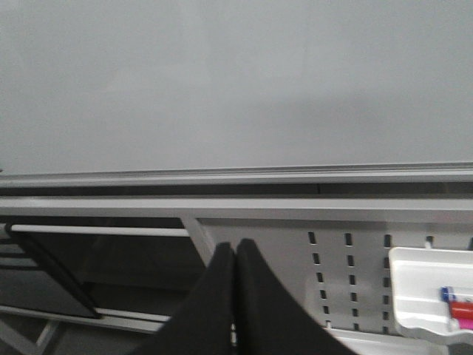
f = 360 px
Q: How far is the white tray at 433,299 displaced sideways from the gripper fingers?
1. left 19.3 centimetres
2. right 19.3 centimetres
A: 2
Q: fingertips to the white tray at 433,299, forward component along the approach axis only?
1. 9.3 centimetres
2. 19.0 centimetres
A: 2
